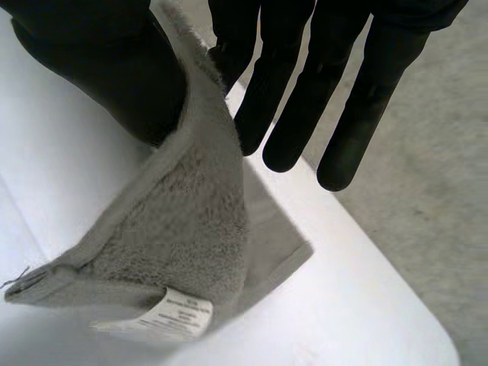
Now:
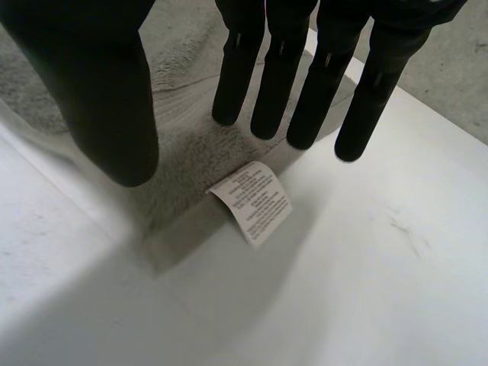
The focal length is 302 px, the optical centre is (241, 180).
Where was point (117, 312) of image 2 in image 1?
out of view
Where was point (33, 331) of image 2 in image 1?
out of view
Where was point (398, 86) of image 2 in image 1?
[354, 219]
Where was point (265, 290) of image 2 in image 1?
out of view
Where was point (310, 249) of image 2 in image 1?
out of view
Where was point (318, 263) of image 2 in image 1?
out of view
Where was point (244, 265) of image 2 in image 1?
out of view
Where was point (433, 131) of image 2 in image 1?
[370, 272]
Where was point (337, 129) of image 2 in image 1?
[289, 268]
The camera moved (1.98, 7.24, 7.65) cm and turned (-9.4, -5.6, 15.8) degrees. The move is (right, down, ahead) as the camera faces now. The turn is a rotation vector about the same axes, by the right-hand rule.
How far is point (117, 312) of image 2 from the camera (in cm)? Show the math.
Same point in image 1: out of view, so can't triangulate
Depth by eye ≈ 11.5 cm
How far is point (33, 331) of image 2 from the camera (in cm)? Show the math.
Same point in image 1: out of view, so can't triangulate
Depth by eye ≈ 10.1 cm
